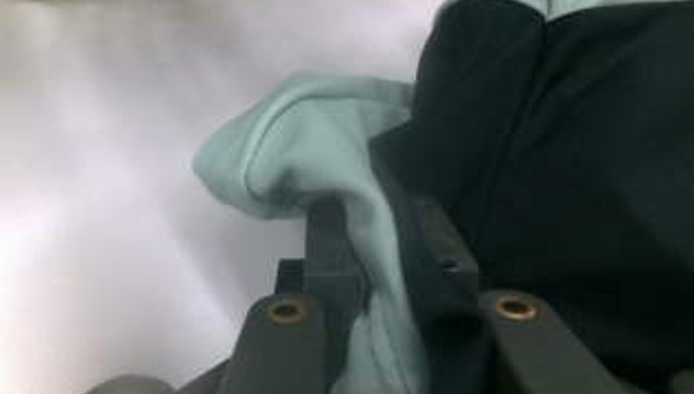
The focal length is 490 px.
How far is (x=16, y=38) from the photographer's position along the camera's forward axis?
0.169 meters

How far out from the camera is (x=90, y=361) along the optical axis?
11.0cm

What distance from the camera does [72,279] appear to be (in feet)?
0.397

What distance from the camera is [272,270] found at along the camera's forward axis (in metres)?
0.125

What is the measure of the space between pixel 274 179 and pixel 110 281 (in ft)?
0.193

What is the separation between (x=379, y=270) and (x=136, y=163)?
92mm

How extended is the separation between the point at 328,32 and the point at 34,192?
0.112 metres

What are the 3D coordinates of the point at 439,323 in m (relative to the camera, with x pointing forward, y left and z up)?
(0.074, -0.014, -0.019)

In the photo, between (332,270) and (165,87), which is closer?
(332,270)

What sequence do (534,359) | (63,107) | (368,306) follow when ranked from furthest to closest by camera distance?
(63,107) → (368,306) → (534,359)

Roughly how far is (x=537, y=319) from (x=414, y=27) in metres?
0.142

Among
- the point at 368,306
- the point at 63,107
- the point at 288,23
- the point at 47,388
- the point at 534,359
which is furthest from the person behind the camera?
the point at 288,23

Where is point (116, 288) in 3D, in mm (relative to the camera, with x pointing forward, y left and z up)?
(121, 59, -23)

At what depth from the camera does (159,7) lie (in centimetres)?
18.4

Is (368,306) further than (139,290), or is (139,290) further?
(139,290)

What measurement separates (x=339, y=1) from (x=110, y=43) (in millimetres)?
88

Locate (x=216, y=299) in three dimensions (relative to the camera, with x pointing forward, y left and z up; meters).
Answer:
(0.120, 0.033, -0.026)

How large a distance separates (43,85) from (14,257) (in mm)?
65

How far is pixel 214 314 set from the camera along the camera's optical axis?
0.118 metres

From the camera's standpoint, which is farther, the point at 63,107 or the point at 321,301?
the point at 63,107

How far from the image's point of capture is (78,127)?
14.9 centimetres

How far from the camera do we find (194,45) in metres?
0.173

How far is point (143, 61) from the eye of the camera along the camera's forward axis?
167 mm
